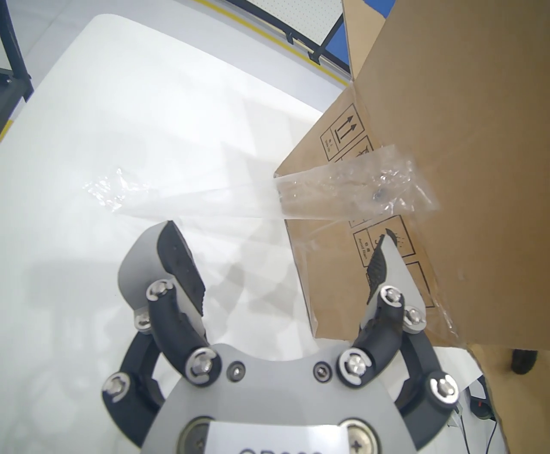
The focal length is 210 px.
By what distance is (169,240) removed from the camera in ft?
0.331

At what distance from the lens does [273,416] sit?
0.162 feet

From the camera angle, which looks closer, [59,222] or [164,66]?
[59,222]

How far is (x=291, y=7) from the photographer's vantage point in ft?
5.460

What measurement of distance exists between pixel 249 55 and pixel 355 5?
170.7 centimetres

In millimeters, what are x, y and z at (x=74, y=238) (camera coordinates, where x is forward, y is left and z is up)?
(169, 178, -10)

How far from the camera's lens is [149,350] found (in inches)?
3.07

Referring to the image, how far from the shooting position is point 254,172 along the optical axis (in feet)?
0.986

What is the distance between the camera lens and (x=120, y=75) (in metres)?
0.247

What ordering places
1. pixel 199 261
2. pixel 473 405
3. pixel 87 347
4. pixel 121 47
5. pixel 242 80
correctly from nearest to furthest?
1. pixel 87 347
2. pixel 199 261
3. pixel 121 47
4. pixel 242 80
5. pixel 473 405

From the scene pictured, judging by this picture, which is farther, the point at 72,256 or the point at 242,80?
the point at 242,80

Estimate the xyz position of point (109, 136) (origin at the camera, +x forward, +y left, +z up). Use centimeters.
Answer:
(21.4, 18.6, 10.0)

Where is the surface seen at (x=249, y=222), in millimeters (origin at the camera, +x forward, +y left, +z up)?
(265, 37, 6)

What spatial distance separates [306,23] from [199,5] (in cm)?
95.2

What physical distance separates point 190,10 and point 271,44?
2.241 feet

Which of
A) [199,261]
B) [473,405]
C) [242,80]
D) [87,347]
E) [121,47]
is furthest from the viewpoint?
[473,405]

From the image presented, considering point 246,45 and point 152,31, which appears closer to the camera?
point 152,31

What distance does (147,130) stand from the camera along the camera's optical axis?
0.786 feet

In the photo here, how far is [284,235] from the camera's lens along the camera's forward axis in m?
0.283

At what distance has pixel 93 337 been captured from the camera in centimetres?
15.2

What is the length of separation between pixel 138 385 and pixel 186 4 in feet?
7.283

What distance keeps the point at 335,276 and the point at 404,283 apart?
126 mm

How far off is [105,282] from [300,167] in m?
0.233
